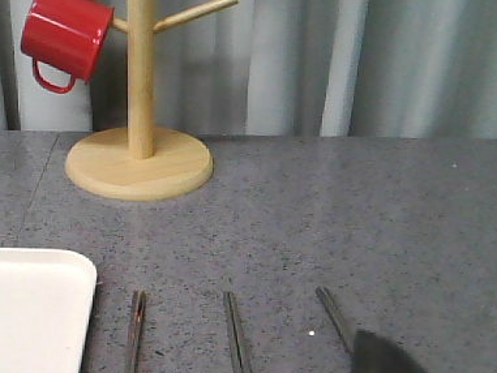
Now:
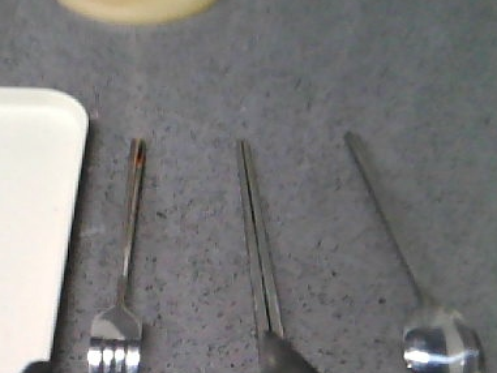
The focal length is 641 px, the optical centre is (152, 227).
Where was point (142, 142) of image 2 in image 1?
[143, 293]
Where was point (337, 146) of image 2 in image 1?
[310, 298]
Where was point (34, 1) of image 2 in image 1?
[52, 182]
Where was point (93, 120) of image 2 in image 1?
[101, 276]
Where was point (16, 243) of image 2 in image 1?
out of view
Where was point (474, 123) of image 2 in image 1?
[426, 280]
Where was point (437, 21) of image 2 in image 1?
[391, 200]
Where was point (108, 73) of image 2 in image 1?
[114, 238]
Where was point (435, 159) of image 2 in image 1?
[394, 309]
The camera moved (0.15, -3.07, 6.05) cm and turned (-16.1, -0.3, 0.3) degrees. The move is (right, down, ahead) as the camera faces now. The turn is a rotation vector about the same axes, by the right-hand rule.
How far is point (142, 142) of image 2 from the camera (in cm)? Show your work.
Match in image 1: (143, 293)
Lens distortion: small
Without the rotation = (143, 293) rotated by (16.1, 0.3, -0.3) degrees = (146, 111)
Parallax in y = 111 - 142 = -31 px
Pixels from centre = 111 - 227 = -116 px
Depth = (focal length * move down - pixels from centre * move ahead) / parallax = (641 * (-3.07) - (-116) * 6.05) / (-31) = (-1967.87 - (-701.8)) / (-31) = -1266.07 / (-31) = 40.8 cm
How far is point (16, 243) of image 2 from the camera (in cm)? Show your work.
Match in image 1: out of view, so can't triangulate
Estimated depth ≈ 34.7 cm
